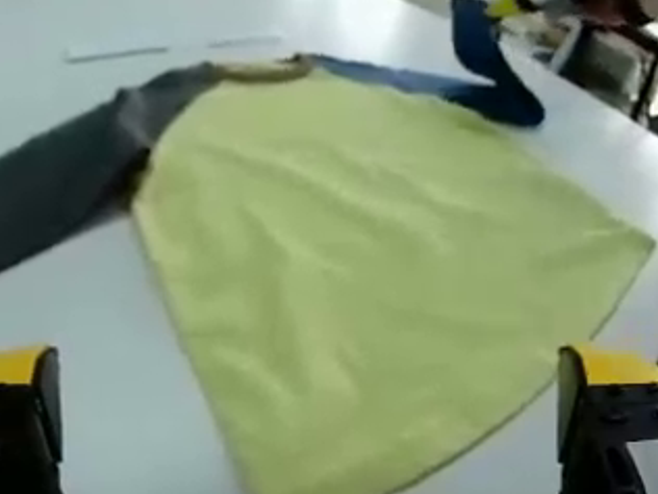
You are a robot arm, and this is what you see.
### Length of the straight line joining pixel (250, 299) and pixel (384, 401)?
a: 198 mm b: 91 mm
b

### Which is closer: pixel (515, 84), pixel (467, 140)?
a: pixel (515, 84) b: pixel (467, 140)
b

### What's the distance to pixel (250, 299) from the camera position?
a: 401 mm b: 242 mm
b

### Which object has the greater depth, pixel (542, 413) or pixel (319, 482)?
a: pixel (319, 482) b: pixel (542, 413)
b

